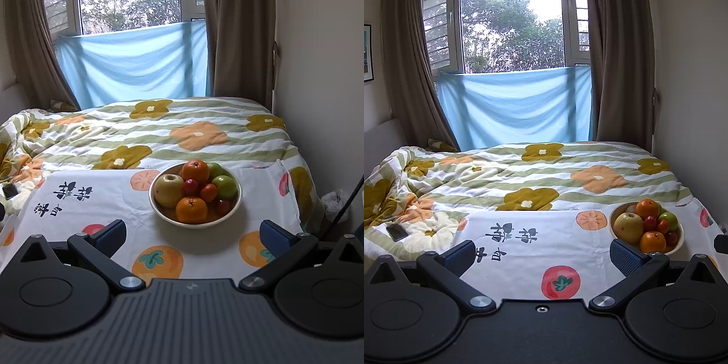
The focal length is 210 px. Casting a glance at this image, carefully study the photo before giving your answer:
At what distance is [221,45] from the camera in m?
1.25

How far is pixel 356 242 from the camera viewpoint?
6.4 centimetres

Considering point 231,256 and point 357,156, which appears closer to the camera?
point 231,256

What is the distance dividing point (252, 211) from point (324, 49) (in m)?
0.92

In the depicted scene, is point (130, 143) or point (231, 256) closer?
point (231, 256)

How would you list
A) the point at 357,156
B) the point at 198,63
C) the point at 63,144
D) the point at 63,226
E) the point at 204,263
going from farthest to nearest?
1. the point at 198,63
2. the point at 63,144
3. the point at 357,156
4. the point at 63,226
5. the point at 204,263

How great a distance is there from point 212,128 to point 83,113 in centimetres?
96.1

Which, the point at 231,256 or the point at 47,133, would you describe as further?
the point at 47,133

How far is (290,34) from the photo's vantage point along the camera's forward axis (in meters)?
0.94

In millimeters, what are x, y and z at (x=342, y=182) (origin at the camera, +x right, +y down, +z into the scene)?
(732, 9, 748)

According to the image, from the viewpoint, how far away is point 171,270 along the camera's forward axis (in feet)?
1.14

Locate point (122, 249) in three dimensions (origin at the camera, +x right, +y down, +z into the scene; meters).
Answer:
(-0.117, 0.133, 0.386)

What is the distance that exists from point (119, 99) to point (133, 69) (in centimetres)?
29.5

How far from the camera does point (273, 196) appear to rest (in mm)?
460

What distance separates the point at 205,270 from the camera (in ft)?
1.13

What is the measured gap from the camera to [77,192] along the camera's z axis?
1.703 feet

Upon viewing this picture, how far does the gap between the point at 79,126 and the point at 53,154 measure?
0.27m

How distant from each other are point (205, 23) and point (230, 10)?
286 mm

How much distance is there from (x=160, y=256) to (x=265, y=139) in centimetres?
80.6

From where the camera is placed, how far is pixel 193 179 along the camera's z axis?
0.42 meters

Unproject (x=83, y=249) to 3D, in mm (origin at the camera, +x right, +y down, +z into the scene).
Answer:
(-41, 28, 76)

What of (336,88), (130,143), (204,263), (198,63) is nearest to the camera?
(204,263)

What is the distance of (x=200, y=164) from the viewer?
43.6cm
